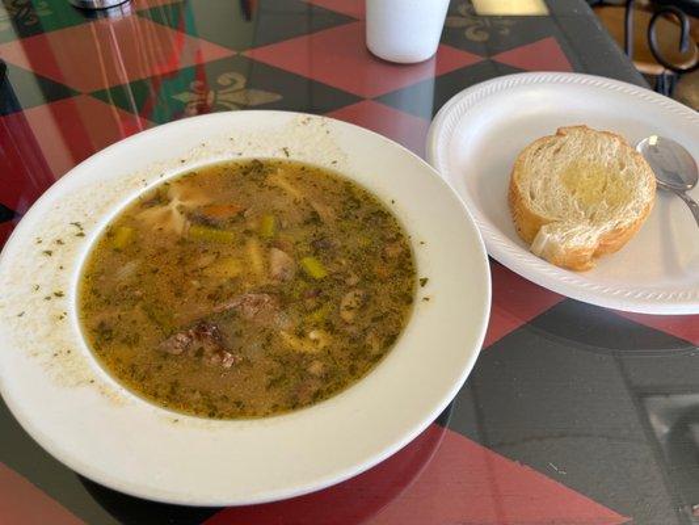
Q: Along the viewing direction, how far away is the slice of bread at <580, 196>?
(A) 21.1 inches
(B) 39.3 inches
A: (A)
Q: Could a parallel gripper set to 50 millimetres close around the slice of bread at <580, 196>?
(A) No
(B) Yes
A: (A)
